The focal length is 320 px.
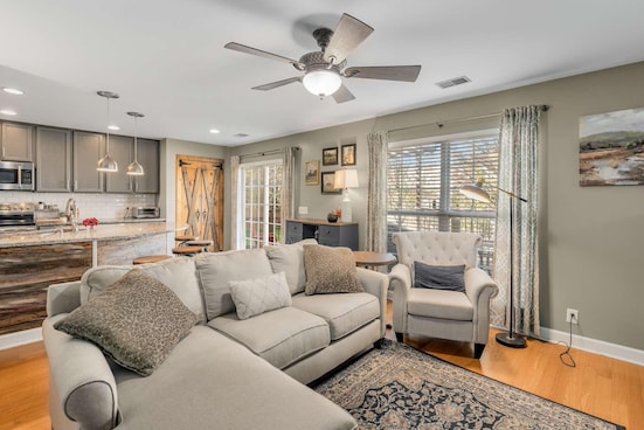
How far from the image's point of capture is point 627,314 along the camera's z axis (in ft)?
9.00

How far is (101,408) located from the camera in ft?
3.89

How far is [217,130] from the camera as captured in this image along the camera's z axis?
5377 mm

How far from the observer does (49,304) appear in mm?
1916

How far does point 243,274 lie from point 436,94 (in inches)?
108

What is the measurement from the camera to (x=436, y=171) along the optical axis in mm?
3929

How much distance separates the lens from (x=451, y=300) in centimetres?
281

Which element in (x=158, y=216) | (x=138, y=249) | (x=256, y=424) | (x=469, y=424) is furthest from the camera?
(x=158, y=216)

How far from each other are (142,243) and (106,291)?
2.44 m

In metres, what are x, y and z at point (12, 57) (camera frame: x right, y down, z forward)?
(-2.56, -1.30, 2.63)

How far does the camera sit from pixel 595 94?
9.22 feet

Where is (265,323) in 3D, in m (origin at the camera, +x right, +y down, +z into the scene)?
(-0.37, 0.71, 2.15)

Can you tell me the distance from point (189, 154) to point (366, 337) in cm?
528

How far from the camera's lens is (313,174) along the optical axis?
17.1 feet

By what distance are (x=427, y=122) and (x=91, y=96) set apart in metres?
3.91

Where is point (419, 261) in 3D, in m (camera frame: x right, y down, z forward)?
(1.02, 0.48, 3.43)

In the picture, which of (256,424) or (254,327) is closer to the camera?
(256,424)

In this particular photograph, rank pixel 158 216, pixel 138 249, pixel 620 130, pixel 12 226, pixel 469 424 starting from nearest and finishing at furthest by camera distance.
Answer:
pixel 469 424 → pixel 620 130 → pixel 138 249 → pixel 12 226 → pixel 158 216

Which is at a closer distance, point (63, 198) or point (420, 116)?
point (420, 116)

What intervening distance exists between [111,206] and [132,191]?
462mm

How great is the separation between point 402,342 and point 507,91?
2.70m

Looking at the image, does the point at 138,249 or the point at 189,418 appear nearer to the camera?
the point at 189,418

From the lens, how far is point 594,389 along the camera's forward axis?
7.69ft
